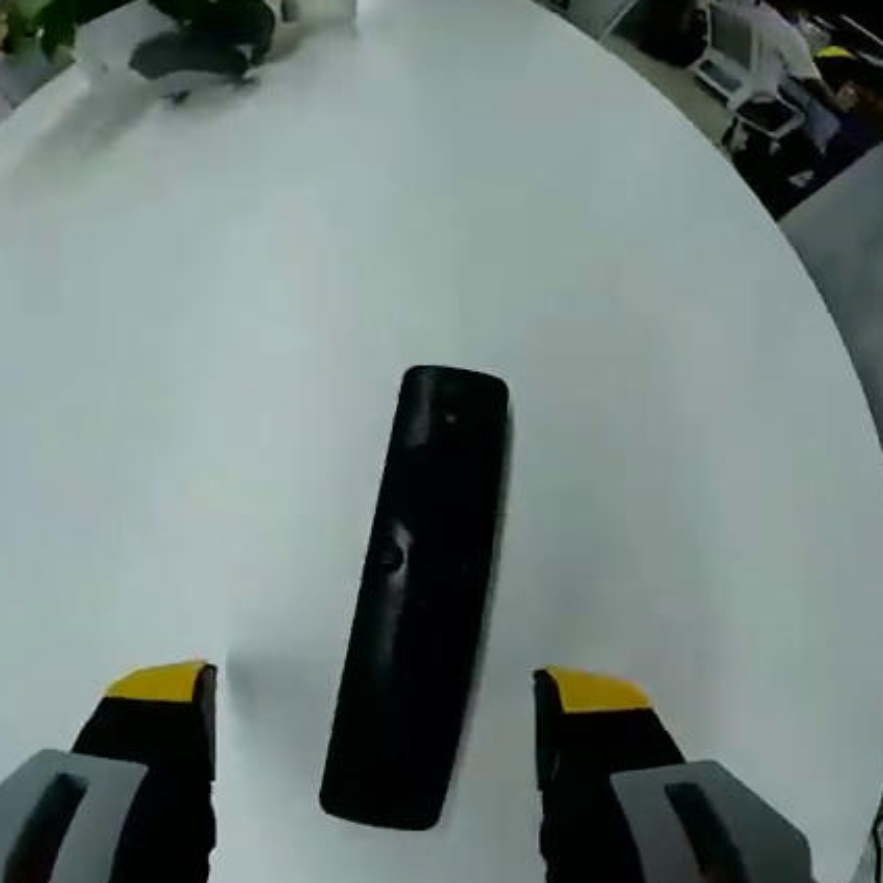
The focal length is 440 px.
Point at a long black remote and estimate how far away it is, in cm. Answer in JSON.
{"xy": [408, 675], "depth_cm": 12.0}
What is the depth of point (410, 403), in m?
0.153
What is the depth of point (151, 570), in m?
0.151
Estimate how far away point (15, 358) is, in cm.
19.4
